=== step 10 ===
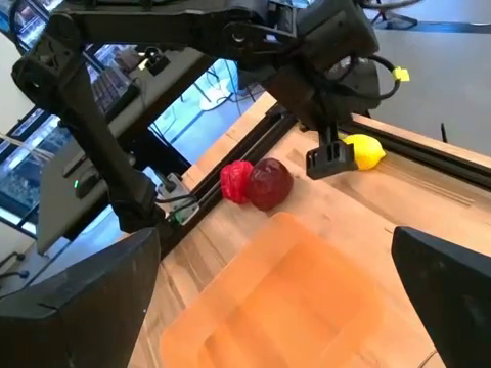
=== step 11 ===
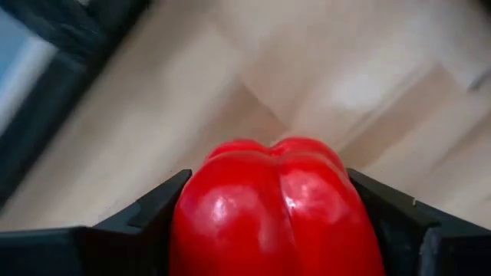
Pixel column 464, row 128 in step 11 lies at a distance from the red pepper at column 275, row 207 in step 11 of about 122mm.
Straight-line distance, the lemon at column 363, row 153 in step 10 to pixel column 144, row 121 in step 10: 595mm.
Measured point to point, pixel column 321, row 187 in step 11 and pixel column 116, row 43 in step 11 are 132mm apart.
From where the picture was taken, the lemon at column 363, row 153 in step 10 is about 494mm away.
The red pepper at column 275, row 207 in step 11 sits 62mm from the camera.
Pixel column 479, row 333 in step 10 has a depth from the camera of 72mm.
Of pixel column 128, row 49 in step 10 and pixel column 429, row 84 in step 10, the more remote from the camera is pixel column 429, row 84 in step 10.
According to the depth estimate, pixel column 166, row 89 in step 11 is 141mm from the camera.
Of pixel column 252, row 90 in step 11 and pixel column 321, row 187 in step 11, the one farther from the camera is pixel column 252, row 90 in step 11.
